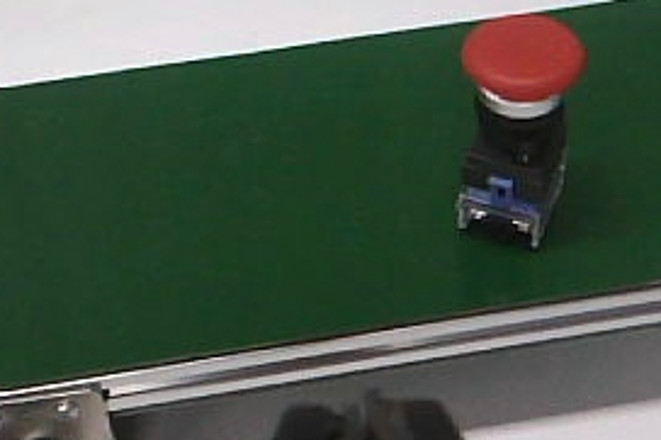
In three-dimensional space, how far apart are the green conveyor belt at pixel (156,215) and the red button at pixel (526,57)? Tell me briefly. I get 15.0 cm.
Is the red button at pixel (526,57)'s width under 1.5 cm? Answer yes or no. No
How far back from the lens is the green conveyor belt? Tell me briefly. The green conveyor belt sits about 43.0 cm away.
